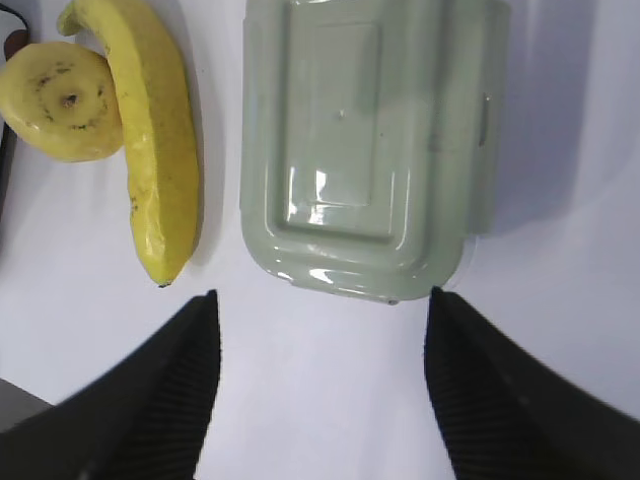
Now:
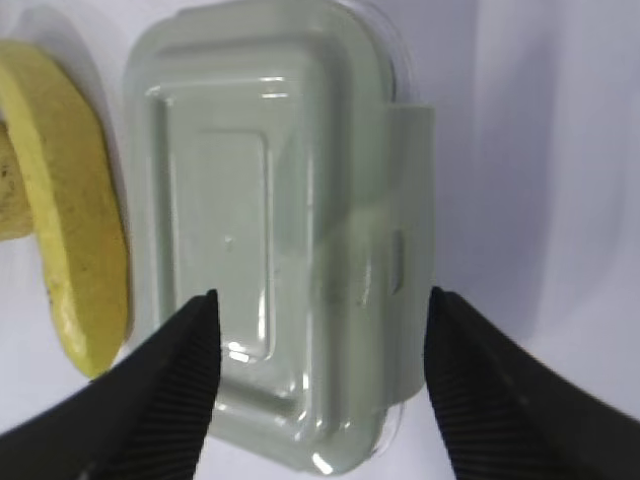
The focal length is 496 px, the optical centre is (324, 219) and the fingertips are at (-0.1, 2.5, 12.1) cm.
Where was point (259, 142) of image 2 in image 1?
[374, 29]
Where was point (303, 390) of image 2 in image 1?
[401, 225]
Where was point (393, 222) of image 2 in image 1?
[481, 90]
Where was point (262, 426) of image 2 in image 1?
[360, 262]
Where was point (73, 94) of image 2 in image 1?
[165, 33]
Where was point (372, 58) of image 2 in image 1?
out of view
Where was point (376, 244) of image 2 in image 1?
[469, 104]
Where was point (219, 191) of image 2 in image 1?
[338, 73]
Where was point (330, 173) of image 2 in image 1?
[436, 48]
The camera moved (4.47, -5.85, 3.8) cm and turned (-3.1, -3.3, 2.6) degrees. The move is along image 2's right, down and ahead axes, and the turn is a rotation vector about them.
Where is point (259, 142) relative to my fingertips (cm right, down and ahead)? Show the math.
Same point in image 1: (374, 29)
Lens distortion: small
Corrected for the turn = (374, 29) rotated by (3.1, 3.3, -2.6) degrees = (395, -7)
Shift in y = -7 - 142 = -149 px
Pixels from centre = -7 - 219 = -226 px
Depth = (focal length × move down - pixels from centre × move ahead) / shift = (496 × (-5.85) - (-226) × 3.8) / (-149) = (-2901.6 - (-858.8)) / (-149) = -2042.8 / (-149) = 13.7 cm
Right of the camera = (x - centre x) × depth / focal length = (259 - 324) × 13.7 / 496 = -1.8 cm
Down from the camera = (y - centre y) × depth / focal length = (142 - 219) × 13.7 / 496 = -2.1 cm
Offset = (right, down, depth) - fingertips = (-1.8, -2.1, 13.7) - (-0.1, 2.5, 12.1) = (-1.7, -4.6, 1.6) cm
Between the fingers? no
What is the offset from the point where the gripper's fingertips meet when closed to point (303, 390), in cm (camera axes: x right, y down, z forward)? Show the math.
Same point in image 1: (401, 225)
Lens distortion: small
Corrected for the turn = (401, 225) rotated by (3.1, 3.3, -2.6) degrees = (430, 194)
Shift in y = 194 - 390 = -196 px
Pixels from centre = 194 - 219 = -25 px
Depth = (focal length × move down - pixels from centre × move ahead) / shift = (496 × (-5.85) - (-25) × 3.8) / (-196) = (-2901.6 - (-95)) / (-196) = -2806.6 / (-196) = 14.3 cm
Right of the camera = (x - centre x) × depth / focal length = (303 - 324) × 14.3 / 496 = -0.6 cm
Down from the camera = (y - centre y) × depth / focal length = (390 - 219) × 14.3 / 496 = 4.9 cm
Offset = (right, down, depth) - fingertips = (-0.6, 4.9, 14.3) - (-0.1, 2.5, 12.1) = (-0.5, 2.4, 2.2) cm
Between the fingers? no
